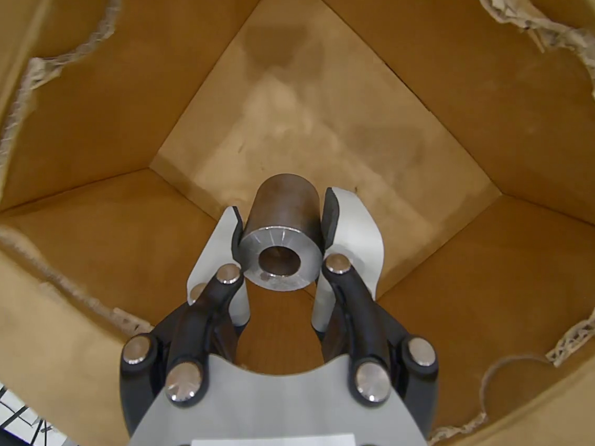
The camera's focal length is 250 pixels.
the metal cylinder at <282, 240> width across = 1.3 inches
the metal cylinder at <282, 240> tip-to-tip length = 2.2 inches
